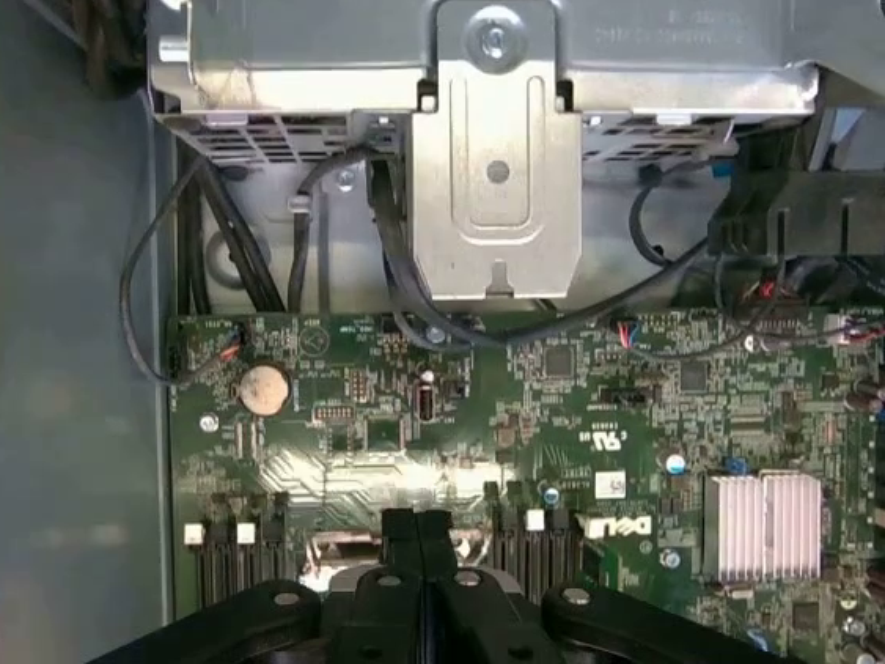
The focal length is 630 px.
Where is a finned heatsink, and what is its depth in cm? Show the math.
Position in the image: (761, 518)
Edges: (705, 527), (819, 527)
Size in the image = 819 - 705 = 114 px
True size ~ 4.7 cm
Distance from the camera = focal length * true size / size in the image = 630 * 4.7 / 114 = 26.0 cm
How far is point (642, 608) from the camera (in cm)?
10.0
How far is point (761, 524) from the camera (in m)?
0.258
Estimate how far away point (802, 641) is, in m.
0.270
